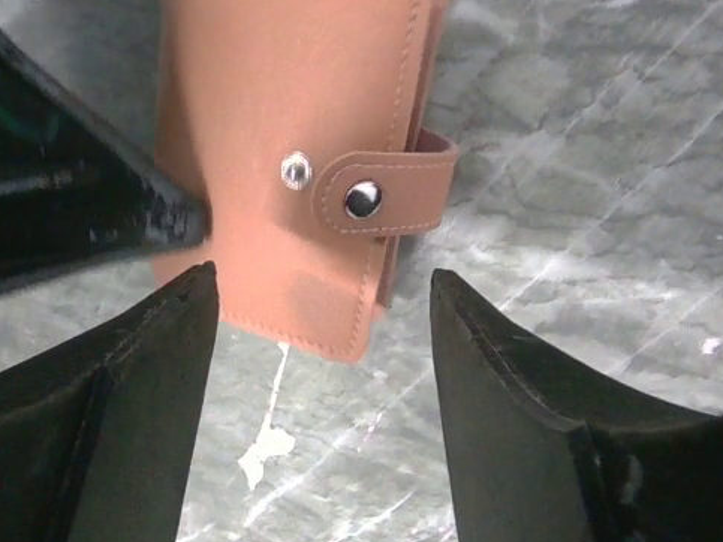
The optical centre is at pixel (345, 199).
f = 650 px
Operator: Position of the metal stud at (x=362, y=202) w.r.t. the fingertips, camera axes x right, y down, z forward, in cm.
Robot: (1.0, -1.8, -0.3)
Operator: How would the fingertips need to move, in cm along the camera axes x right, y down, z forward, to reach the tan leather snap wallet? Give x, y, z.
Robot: (-0.5, -5.9, 0.2)
